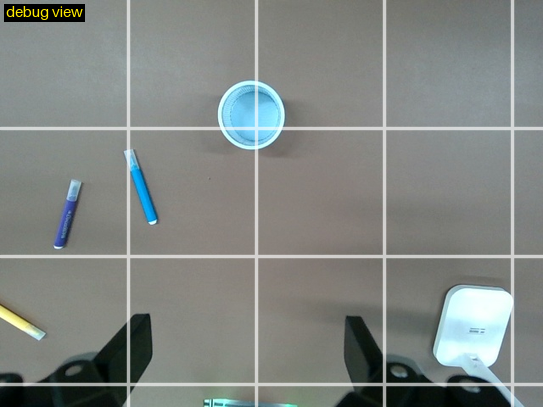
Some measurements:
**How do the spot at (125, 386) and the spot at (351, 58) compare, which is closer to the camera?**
spot at (125, 386)

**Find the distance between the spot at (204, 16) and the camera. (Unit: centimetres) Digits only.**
50.0

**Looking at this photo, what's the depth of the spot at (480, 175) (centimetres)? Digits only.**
55.5

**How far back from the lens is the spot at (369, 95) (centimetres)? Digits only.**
52.5

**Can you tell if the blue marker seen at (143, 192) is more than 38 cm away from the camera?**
Yes

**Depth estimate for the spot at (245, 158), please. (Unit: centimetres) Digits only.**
55.2

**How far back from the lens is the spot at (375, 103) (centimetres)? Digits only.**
52.8

